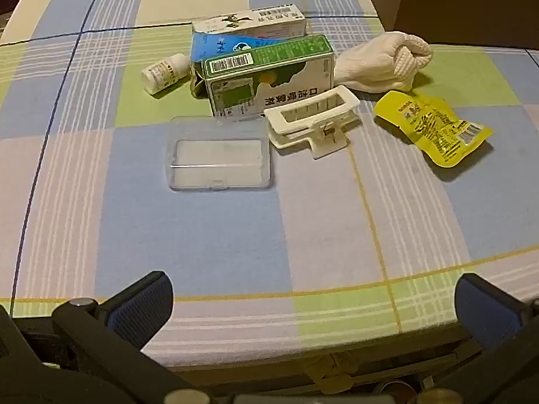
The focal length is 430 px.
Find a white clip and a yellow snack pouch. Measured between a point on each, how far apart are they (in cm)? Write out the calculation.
White clip: at (317, 119), depth ≈ 36.5 cm
Yellow snack pouch: at (430, 124), depth ≈ 39.8 cm
Offset in the image plane ≈ 10.6 cm
Depth offset = 39.8 − 36.5 = 3.3 cm
Straight-line distance = √(offset in the image plane² + depth offset²) = √(10.6² + 3.3²) = 11.1 cm
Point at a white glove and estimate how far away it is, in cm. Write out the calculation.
Location: (382, 65)
Edge pixels: (383, 33), (383, 92)
Size in the image = 92 − 33 = 59 px
True size ≈ 5.8 cm
Depth = focal length × true size ÷ size in the image = 430 × 5.8 ÷ 59 = 42.3 cm
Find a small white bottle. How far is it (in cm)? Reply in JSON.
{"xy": [169, 70], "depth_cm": 40.4}
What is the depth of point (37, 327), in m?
0.081
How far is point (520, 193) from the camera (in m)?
0.382
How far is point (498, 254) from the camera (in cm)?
34.0
